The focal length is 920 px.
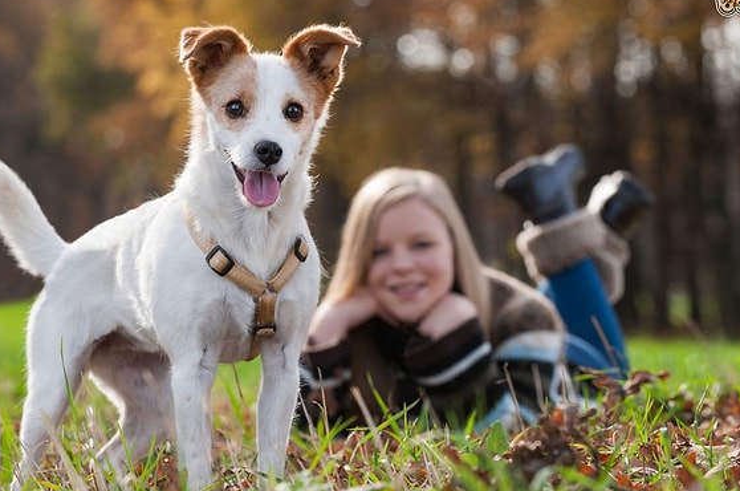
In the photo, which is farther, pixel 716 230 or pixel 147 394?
pixel 716 230

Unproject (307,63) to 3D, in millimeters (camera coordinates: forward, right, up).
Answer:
(2859, -197, 569)

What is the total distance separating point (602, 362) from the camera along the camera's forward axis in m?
5.13

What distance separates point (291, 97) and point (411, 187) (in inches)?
81.8

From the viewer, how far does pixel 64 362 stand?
2.84 metres

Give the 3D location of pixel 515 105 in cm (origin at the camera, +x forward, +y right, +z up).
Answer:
(1598, 253, 244)

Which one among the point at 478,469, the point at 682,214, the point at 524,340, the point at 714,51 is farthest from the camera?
the point at 682,214

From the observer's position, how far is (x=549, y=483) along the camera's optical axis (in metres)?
2.11

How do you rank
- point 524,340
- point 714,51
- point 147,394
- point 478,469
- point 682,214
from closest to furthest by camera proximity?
1. point 478,469
2. point 147,394
3. point 524,340
4. point 714,51
5. point 682,214

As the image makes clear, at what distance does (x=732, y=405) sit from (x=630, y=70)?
1257 centimetres

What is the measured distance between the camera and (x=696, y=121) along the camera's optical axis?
15551mm

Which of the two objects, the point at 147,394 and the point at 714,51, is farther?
the point at 714,51

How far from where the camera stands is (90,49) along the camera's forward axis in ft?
70.7

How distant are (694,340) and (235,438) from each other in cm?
1239

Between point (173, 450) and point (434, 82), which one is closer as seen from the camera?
point (173, 450)

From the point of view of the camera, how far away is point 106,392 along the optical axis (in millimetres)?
3259

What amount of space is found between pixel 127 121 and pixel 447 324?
1315 cm

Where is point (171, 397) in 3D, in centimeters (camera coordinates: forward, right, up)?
(315, -68, -52)

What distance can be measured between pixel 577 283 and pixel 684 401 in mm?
1612

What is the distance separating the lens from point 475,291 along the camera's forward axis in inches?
190

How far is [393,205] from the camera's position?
4.64m

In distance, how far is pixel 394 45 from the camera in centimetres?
1508

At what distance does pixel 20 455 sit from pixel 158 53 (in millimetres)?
11410
